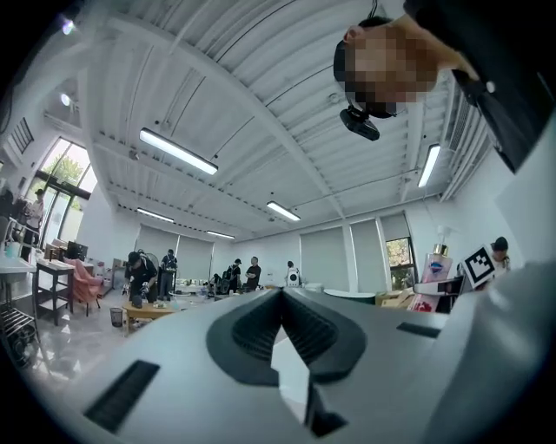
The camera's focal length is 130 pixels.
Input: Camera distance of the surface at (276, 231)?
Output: It's about 504.9 cm away.
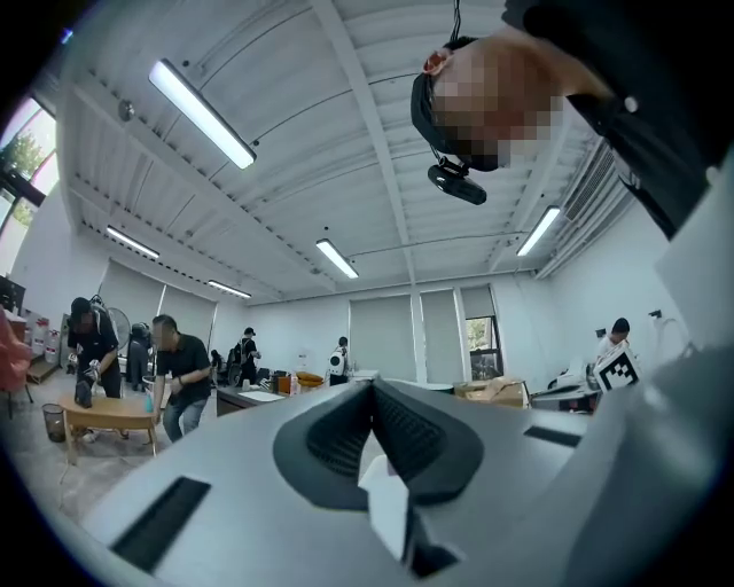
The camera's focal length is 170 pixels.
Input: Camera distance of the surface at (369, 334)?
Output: It's about 399.0 cm away.
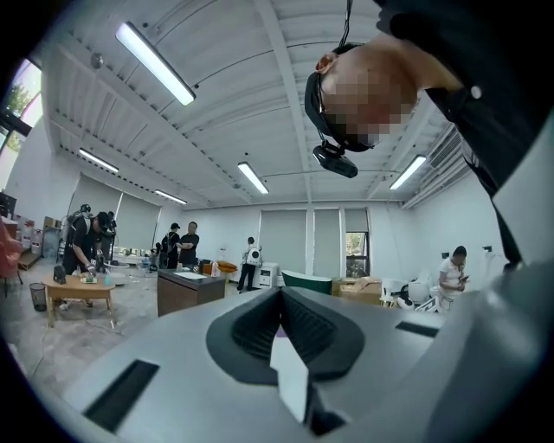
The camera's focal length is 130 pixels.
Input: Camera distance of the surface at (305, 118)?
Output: It's about 149.5 cm away.
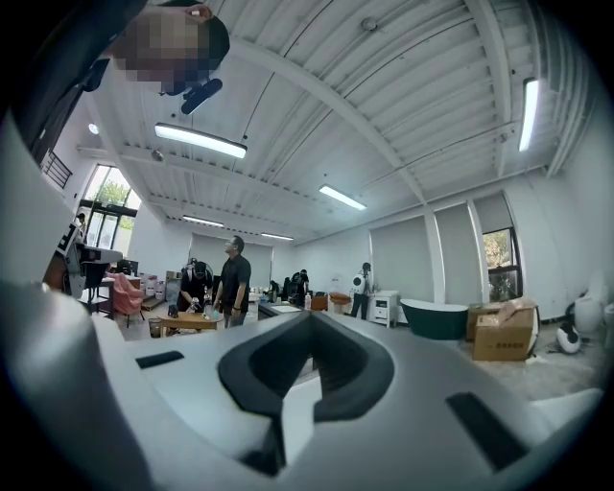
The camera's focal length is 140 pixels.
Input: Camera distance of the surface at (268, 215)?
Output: It's about 403.2 cm away.
